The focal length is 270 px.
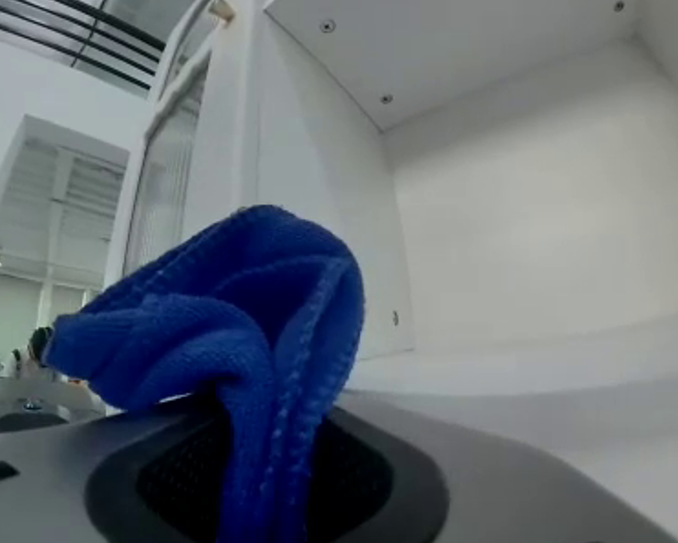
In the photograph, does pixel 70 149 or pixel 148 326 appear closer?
pixel 148 326

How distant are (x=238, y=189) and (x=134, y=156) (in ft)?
1.007

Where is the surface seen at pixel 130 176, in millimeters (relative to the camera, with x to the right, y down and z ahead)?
(-276, -129, 290)

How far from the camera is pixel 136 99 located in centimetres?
128.0

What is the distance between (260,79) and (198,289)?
6.44 inches

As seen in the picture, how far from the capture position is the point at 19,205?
1500mm

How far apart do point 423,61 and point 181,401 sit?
37.5 cm

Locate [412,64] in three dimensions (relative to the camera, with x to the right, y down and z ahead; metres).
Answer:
(0.095, -0.234, 0.276)

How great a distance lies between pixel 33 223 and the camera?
183.9cm

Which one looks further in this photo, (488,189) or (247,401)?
(488,189)

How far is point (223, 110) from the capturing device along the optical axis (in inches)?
6.01

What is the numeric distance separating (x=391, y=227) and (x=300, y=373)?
0.867 feet

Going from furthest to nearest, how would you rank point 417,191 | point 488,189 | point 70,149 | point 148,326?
point 70,149, point 417,191, point 488,189, point 148,326

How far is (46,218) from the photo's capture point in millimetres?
1818

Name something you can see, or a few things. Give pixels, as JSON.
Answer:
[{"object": "shelf board", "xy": [602, 362]}, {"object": "cloth", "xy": [240, 328]}]

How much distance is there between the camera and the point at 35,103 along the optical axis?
76.1 cm

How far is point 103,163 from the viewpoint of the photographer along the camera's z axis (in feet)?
4.157

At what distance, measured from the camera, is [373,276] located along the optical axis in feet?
0.838
